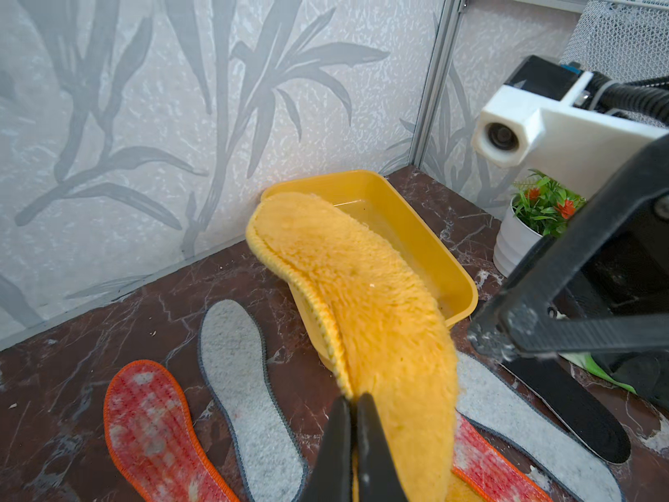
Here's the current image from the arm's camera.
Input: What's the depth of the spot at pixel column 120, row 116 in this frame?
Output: 363 millimeters
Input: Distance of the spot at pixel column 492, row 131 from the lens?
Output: 153 millimeters
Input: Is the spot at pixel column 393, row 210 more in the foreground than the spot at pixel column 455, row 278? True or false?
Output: False
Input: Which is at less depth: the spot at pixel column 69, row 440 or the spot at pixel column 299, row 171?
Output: The spot at pixel column 69, row 440
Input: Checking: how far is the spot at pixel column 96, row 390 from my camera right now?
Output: 358 millimeters
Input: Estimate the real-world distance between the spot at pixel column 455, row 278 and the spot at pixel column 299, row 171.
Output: 357 millimeters
